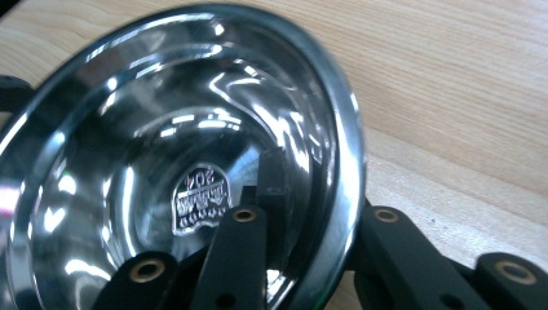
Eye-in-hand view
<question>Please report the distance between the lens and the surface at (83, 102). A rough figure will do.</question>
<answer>0.12 m.</answer>
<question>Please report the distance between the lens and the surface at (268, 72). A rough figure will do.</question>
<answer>0.10 m.</answer>
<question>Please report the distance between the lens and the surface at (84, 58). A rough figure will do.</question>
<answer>0.11 m.</answer>
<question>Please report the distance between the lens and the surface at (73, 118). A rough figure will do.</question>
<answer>0.12 m.</answer>
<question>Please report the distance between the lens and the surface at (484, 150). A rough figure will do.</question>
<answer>0.11 m.</answer>
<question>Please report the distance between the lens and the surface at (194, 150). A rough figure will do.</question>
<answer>0.12 m.</answer>
